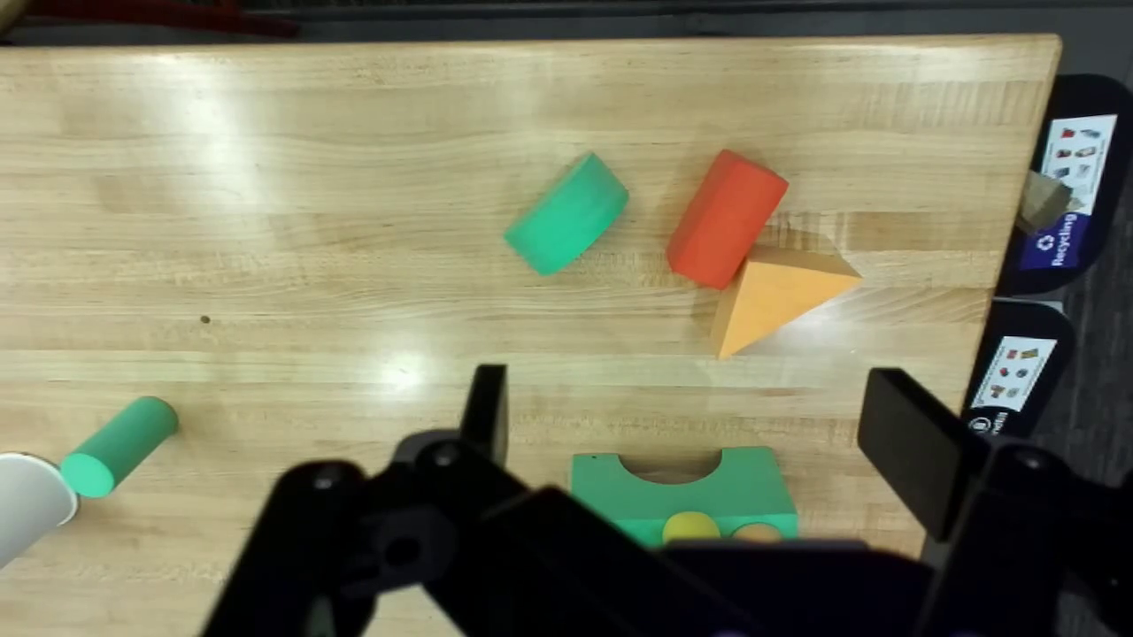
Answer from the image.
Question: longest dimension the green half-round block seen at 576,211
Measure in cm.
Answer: Approximately 7.7 cm

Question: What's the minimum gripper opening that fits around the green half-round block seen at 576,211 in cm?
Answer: Approximately 4.1 cm

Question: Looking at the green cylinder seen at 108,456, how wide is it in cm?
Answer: Approximately 3.9 cm

